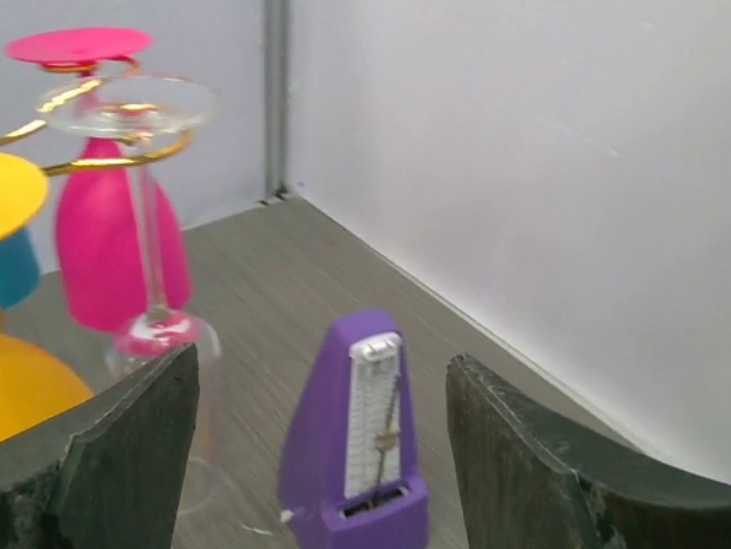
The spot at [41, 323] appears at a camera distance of 0.649 m.
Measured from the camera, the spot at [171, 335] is 0.325 m away.
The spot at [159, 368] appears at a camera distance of 0.124 m.
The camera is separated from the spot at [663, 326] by 0.558 m.
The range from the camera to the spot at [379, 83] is 0.741 m.
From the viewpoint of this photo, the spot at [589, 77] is 0.543 m away.
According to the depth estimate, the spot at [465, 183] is 0.685 m from the camera.
